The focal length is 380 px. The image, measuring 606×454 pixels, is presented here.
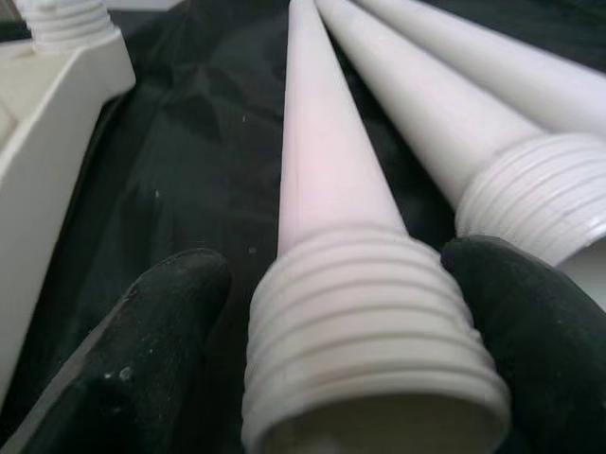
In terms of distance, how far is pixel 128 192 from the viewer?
177 millimetres

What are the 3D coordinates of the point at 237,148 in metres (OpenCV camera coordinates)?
(-0.033, -0.039, 0.198)

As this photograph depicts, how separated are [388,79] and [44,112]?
149 mm

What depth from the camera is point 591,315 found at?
6.0 cm

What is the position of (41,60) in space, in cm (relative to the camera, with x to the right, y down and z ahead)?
(-14.4, -9.1, 21.2)

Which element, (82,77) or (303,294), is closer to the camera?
(303,294)

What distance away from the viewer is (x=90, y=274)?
138mm

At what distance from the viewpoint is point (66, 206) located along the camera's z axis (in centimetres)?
15.9

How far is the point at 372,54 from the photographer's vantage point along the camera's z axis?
8.06 inches

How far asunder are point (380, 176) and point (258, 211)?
0.206ft

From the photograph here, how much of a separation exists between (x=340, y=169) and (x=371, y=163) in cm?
1.2

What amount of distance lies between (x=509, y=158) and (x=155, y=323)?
0.309 ft

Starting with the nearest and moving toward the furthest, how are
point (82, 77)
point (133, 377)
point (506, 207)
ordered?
1. point (133, 377)
2. point (506, 207)
3. point (82, 77)

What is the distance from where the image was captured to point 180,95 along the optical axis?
0.251 meters

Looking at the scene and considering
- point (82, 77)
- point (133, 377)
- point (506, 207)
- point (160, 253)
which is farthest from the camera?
point (82, 77)

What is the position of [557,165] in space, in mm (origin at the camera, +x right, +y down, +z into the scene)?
(61, -14, 90)

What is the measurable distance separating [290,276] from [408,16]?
0.757 feet

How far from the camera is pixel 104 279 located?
13.6 cm

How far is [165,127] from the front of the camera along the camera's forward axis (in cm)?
22.4

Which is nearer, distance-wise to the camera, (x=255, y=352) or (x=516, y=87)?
(x=255, y=352)

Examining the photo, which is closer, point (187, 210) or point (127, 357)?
point (127, 357)

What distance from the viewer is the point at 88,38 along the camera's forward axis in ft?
0.717

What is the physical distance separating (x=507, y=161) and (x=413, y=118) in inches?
2.36
